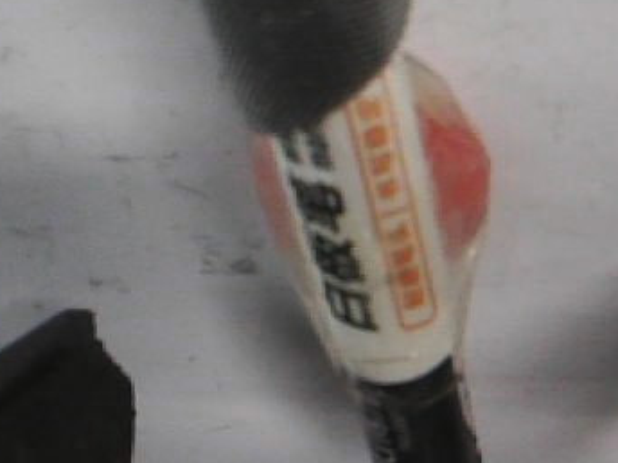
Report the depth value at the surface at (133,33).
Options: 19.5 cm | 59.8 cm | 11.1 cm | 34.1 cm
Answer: 11.1 cm
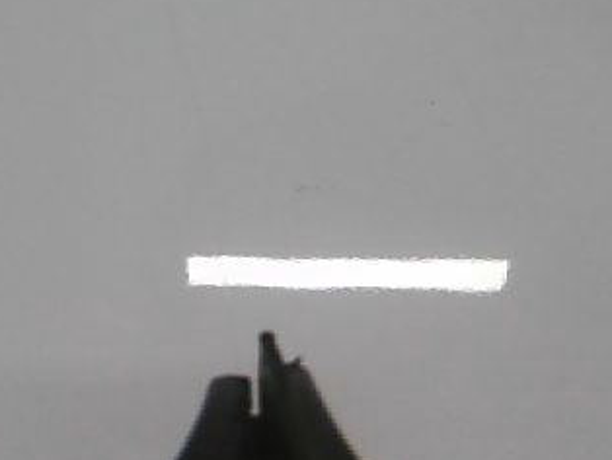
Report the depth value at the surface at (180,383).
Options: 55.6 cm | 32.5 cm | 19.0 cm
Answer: 32.5 cm
